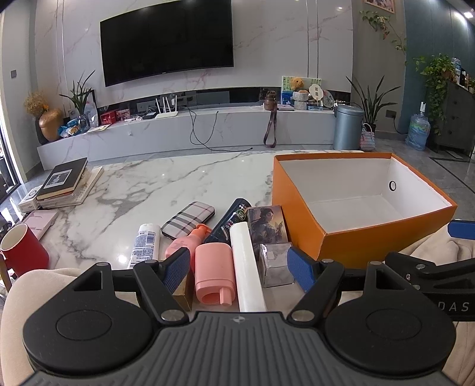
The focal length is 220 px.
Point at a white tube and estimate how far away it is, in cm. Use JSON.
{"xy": [248, 282], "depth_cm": 24.4}
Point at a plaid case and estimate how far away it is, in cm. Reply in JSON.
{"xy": [196, 213], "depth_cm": 41.7}
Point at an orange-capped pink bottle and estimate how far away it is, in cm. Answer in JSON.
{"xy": [190, 241], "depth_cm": 32.4}
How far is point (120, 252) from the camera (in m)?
0.358
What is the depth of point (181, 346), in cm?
4.7
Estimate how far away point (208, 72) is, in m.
1.745
